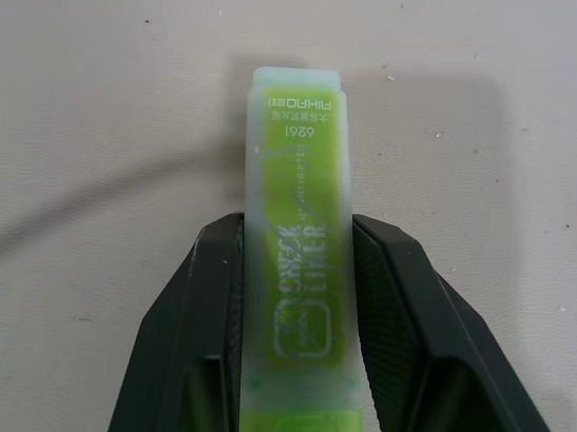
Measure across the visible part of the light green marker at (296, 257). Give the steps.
True span ≈ 2.2 cm
Endpoints: (247, 257), (351, 257)
Apparent span = 351 − 247 = 104 px
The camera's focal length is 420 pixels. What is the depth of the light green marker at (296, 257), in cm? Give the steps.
Depth = focal length × true span ÷ apparent span = 420 × 2.2 ÷ 104 = 8.9 cm
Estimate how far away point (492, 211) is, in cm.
11.4
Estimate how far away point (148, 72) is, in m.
0.12
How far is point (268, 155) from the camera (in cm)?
9.8
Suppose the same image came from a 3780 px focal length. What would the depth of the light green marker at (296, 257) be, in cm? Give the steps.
Depth = focal length × true span ÷ apparent span = 3780 × 2.2 ÷ 104 = 80.0 cm
